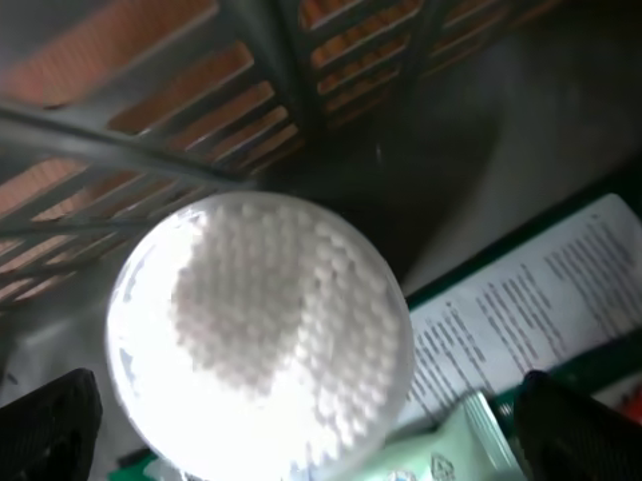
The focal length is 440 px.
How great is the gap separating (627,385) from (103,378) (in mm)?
222

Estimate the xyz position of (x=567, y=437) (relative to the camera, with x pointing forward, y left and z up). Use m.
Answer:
(0.078, -0.044, -0.035)

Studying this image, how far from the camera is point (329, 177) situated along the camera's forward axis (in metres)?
0.17

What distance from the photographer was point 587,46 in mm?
165

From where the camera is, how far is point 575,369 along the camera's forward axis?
0.568 ft

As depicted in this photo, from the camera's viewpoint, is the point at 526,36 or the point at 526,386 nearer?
the point at 526,386

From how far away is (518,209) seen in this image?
0.566 ft

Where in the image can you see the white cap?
(260,333)

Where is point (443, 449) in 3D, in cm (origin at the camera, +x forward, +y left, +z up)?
(16.9, -4.7, -8.1)

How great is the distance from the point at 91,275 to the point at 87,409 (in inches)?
4.30

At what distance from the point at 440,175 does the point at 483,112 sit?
0.03 m

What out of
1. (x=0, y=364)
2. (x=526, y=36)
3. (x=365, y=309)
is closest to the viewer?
(x=365, y=309)

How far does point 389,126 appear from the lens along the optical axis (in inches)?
6.69

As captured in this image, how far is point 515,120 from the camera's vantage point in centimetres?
16.9

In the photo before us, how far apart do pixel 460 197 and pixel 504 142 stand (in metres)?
0.03

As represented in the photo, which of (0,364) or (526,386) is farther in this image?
(0,364)

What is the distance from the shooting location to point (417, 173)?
0.17 meters

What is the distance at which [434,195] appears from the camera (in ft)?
0.57
